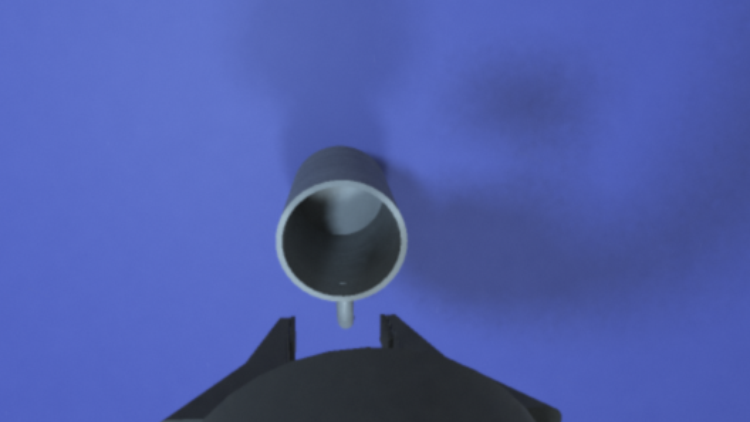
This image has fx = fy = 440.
Prompt: Where's the point at column 121, row 337 relative to you, gripper frame, all three ways in mm? Positive means left and up and forward.
Response: (159, -108, 177)

Prompt: Which way is the mug seen at column 341, row 229 from the fingertips, left or right, and how far in mm? Count left as positive.
Response: -14

Prompt: Sideways distance, fingertips to the point at column 175, row 44 in mm? Positive means left.
Response: 93

Prompt: Does the point at column 218, row 351 sit on the left-hand side of the gripper in this picture? (Y/N)
Response: Y.

